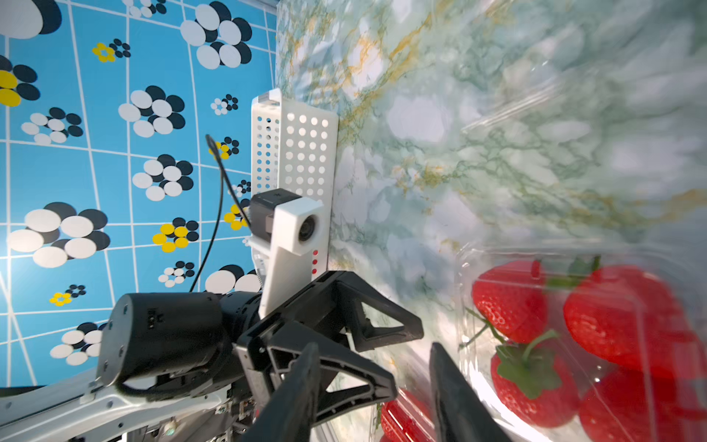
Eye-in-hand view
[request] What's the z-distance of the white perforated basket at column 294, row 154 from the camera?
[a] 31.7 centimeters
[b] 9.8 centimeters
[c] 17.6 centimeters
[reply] [a] 31.7 centimeters
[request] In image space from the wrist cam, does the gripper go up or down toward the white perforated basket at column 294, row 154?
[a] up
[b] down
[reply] [a] up
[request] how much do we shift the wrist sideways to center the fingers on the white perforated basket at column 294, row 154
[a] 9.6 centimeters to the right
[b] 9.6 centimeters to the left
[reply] [b] 9.6 centimeters to the left
